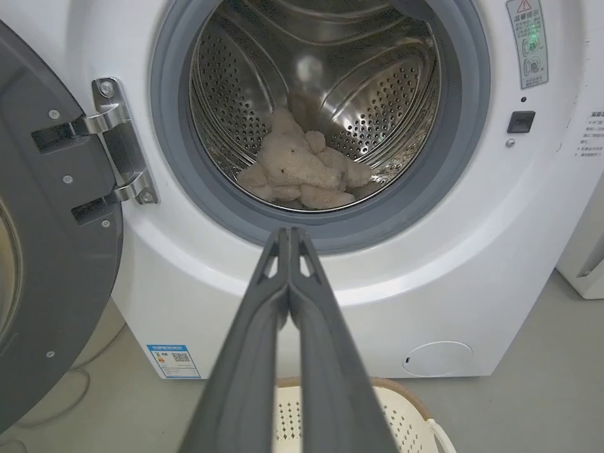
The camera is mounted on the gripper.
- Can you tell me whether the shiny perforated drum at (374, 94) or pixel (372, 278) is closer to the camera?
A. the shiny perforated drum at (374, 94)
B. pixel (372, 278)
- B
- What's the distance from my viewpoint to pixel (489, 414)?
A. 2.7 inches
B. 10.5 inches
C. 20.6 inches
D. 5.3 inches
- C
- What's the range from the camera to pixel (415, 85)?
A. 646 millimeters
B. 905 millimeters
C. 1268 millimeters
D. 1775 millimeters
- A
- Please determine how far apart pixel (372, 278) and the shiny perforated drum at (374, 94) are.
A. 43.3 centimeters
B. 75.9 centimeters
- A
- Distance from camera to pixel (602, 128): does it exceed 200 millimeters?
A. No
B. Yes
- B
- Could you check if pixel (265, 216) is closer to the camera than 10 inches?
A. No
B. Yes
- A
